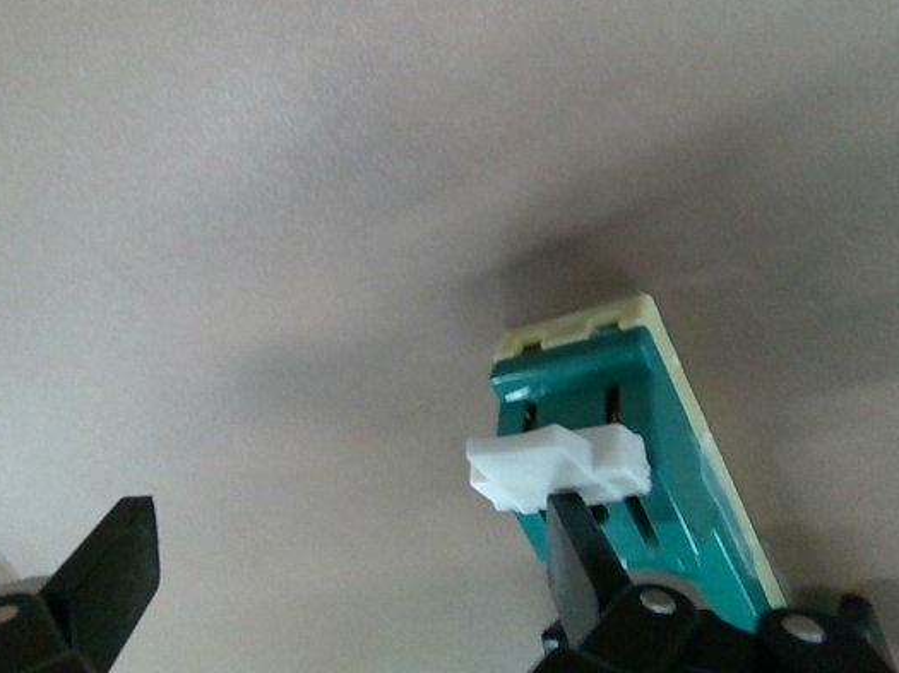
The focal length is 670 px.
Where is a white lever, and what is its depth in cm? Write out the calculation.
Location: (553, 466)
Edges: (469, 478), (645, 454)
Apparent span = √((645 - 469)² + (478 - 454)²) = 178 px
True span ≈ 4.1 cm
Distance = focal length · true span / apparent span = 670 · 4.1 / 178 = 15.4 cm
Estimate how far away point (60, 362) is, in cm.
29.4
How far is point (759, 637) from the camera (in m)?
0.097
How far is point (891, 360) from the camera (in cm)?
15.9
